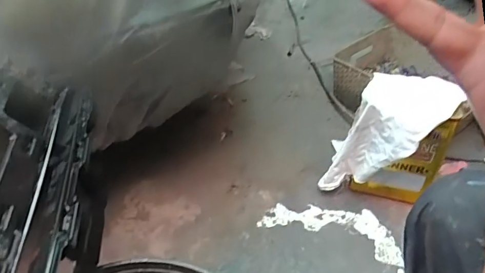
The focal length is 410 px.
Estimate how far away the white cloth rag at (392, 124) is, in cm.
78.6
